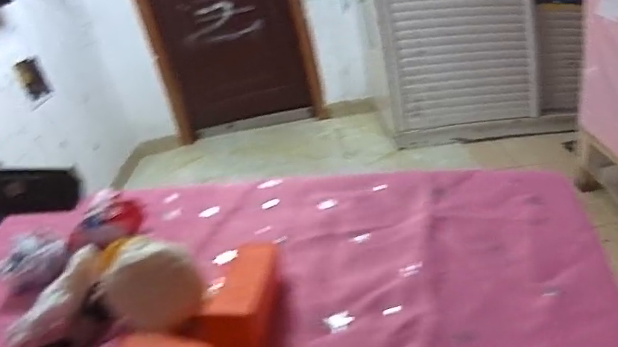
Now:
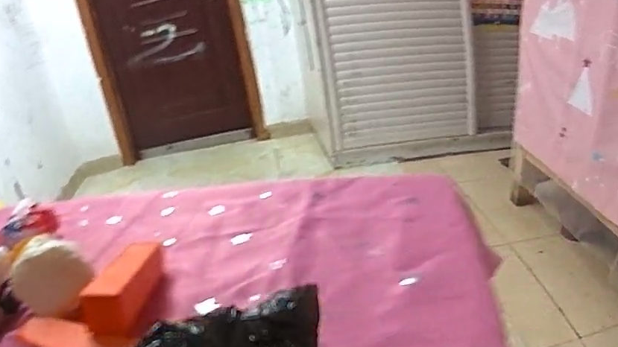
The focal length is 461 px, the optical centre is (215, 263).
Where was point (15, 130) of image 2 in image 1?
[70, 111]
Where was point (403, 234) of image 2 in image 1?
[534, 239]
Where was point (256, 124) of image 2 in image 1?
[316, 103]
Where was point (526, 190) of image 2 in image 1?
[591, 176]
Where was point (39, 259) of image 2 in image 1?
[141, 266]
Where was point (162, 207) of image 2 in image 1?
[263, 199]
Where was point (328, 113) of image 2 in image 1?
[390, 92]
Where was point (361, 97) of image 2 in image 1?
[425, 77]
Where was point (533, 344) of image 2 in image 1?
hidden
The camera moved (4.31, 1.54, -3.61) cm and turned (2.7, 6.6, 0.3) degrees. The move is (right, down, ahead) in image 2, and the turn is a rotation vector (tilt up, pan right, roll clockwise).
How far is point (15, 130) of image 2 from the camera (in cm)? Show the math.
In image 1: (70, 111)
Lens distortion: too large to triangulate
Depth ~ 202.9 cm
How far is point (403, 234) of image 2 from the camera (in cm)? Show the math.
In image 1: (534, 239)
Lens distortion: too large to triangulate
Depth ~ 29.5 cm
